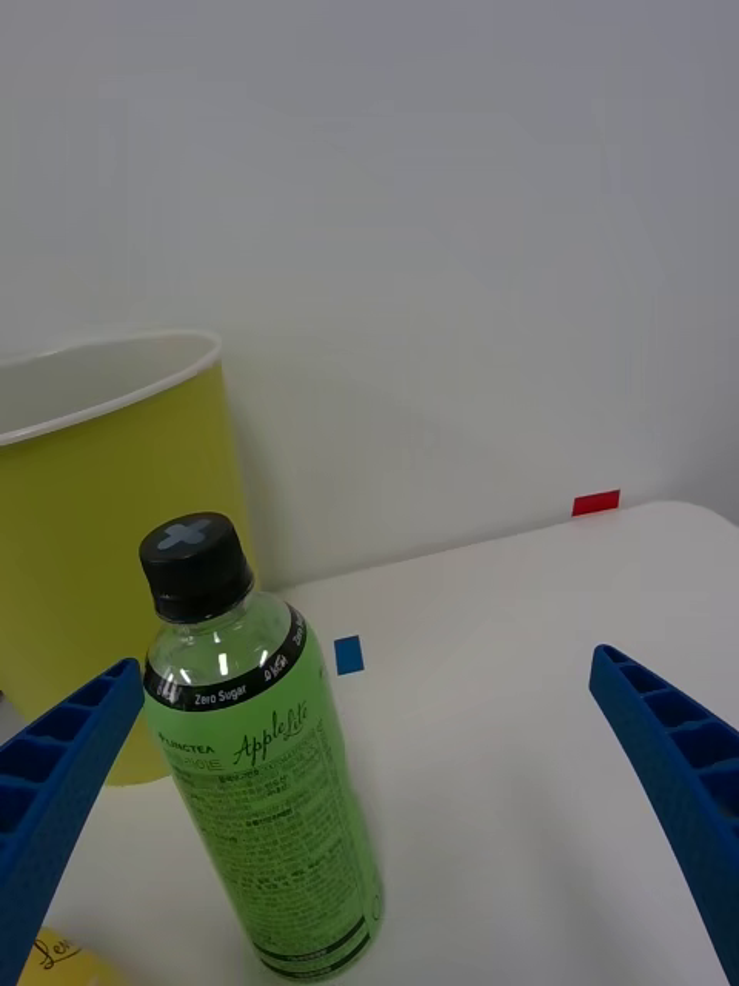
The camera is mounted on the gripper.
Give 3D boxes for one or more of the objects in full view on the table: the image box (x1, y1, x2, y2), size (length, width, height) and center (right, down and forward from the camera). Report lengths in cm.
green plastic bottle: [140, 513, 383, 981], [5.5, 3.9, 20.7], [-3.6, 10.9, 22.0] cm

